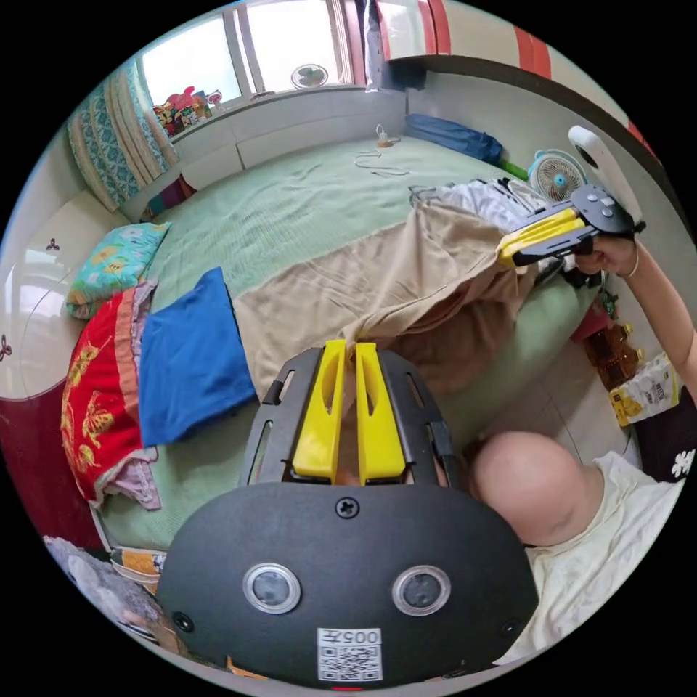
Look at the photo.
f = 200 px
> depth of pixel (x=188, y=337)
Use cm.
34.9 centimeters
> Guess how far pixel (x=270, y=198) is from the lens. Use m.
0.637 meters
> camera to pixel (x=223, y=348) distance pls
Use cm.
31.8 centimeters
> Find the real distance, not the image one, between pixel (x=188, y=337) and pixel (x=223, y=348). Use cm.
12.6 centimeters
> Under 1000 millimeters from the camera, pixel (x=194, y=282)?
yes
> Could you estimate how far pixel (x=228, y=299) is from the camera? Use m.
0.386 meters
